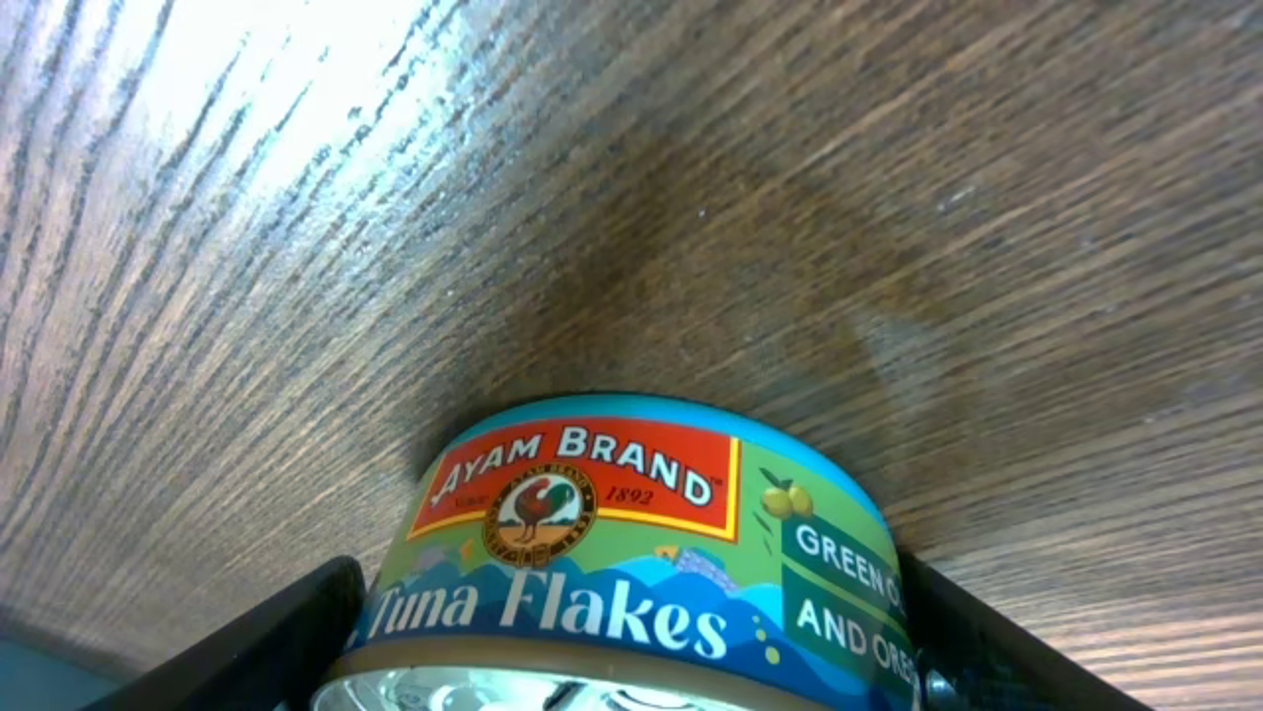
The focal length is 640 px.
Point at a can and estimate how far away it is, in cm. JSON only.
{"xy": [630, 579], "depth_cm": 6.1}
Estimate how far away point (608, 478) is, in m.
0.07
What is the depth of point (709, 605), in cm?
6.0
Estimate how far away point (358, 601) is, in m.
0.09
